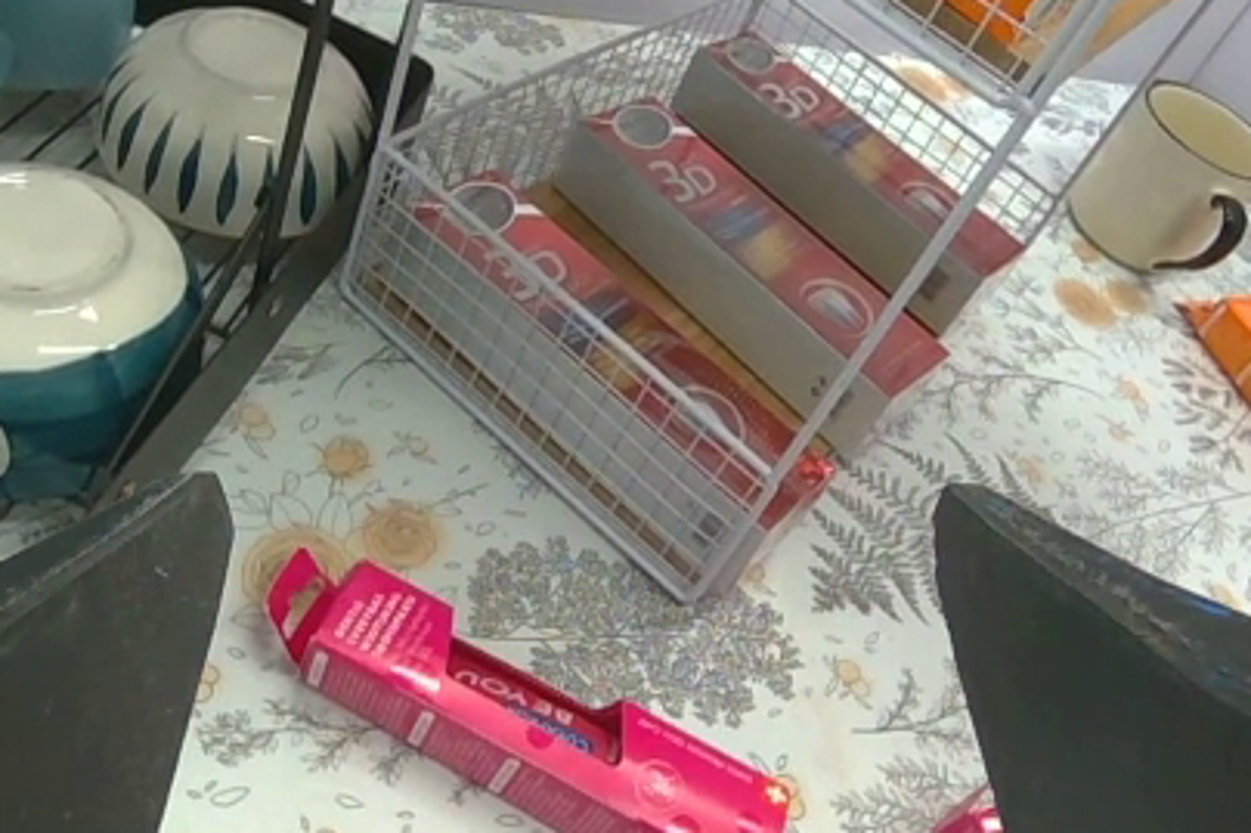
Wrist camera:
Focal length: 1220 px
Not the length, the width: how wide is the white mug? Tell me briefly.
A grasp on the white mug requires a jaw opening of about 10.2 cm.
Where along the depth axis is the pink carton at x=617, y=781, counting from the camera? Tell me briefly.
The camera sees the pink carton at x=617, y=781 at a depth of 37.2 cm.
